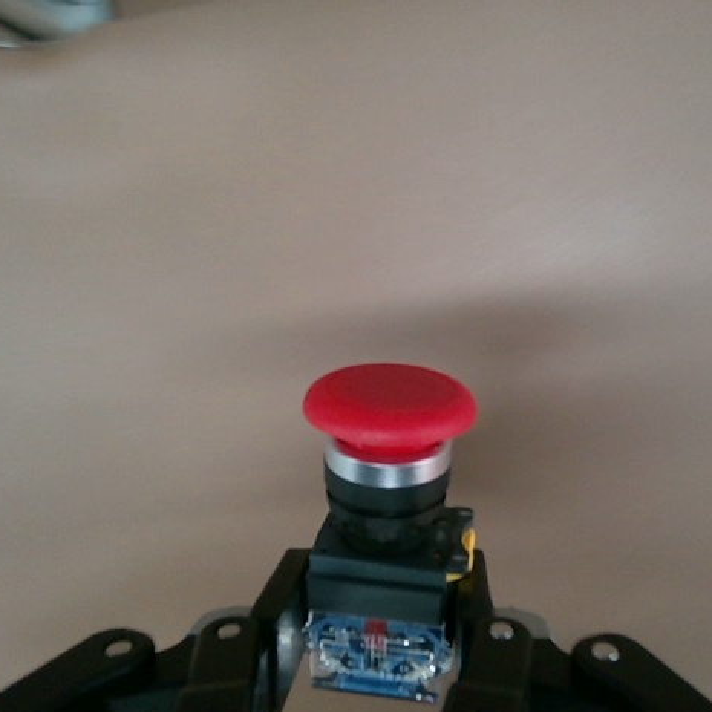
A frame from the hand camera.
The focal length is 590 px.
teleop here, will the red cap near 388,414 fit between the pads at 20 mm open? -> no
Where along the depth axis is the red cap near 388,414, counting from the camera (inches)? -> That's 5 in.
